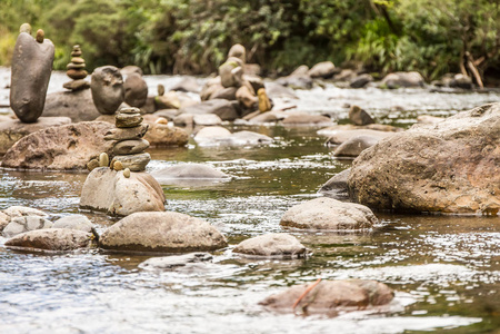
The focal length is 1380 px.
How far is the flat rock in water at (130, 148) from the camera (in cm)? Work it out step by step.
Edge pixels: (112, 148), (149, 145)
Physical span ≈ 36.5 cm
Span in the image = sqrt((149 - 112)^2 + (148 - 145)^2) = 37 px
Depth = focal length * physical span / span in the image = 1380 * 36.5 / 37 = 1361.4 cm
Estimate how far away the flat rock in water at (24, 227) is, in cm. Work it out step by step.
Edge pixels: (1, 234), (52, 222)
Physical span ≈ 40.5 cm
Span in the image = sqrt((52 - 1)^2 + (234 - 222)^2) = 52 px
Depth = focal length * physical span / span in the image = 1380 * 40.5 / 52 = 1074.8 cm
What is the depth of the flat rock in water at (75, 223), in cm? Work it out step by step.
Edge pixels: (54, 221), (93, 226)
Physical span ≈ 30.2 cm
Span in the image = sqrt((93 - 54)^2 + (226 - 221)^2) = 39 px
Depth = focal length * physical span / span in the image = 1380 * 30.2 / 39 = 1068.6 cm
